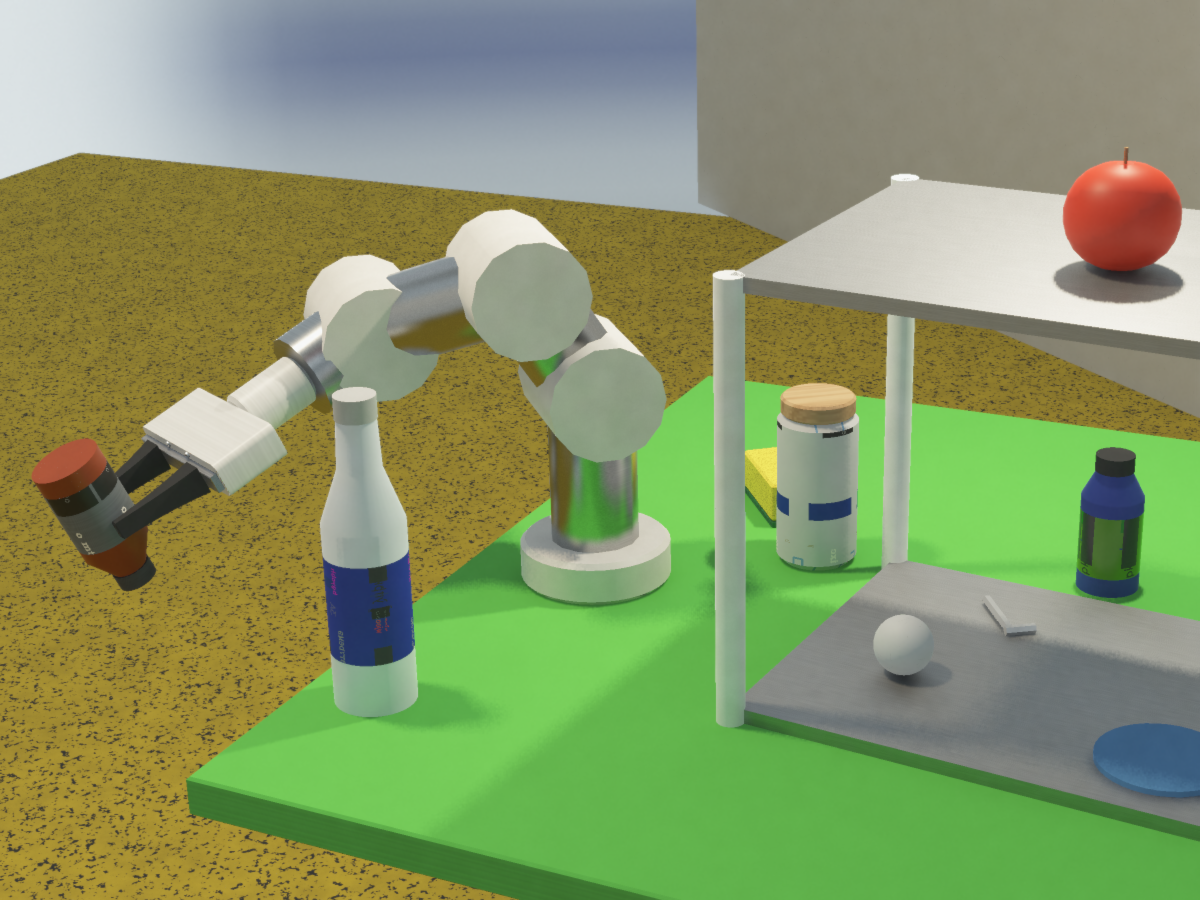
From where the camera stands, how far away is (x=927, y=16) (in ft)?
17.042

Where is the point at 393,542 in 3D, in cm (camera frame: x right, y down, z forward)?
(-14.2, 6.4, 143.0)

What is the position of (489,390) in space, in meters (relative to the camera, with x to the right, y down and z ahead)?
(-0.259, -0.139, 4.873)

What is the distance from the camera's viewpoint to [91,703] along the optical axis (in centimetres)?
347.5

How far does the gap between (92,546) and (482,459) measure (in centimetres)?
293.6

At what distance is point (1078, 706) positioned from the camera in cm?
143.3

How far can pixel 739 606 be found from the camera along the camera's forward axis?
1.409m

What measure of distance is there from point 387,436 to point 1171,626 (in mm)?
3197

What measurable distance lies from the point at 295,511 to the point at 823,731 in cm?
291.5

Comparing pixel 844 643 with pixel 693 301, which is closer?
pixel 844 643

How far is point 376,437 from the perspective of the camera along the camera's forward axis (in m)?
1.418

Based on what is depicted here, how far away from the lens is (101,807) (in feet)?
10.371

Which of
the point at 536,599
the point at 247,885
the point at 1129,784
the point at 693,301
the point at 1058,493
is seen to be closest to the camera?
the point at 1129,784

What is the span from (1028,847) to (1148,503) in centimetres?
57.5

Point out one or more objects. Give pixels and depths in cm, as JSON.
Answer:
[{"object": "bottle", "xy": [94, 511], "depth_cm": 151.6}, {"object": "hex key", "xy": [1005, 621], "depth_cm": 154.3}]

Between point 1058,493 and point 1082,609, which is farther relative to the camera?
point 1058,493

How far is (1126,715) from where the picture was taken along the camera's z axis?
141.9cm

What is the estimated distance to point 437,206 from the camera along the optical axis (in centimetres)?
647.6
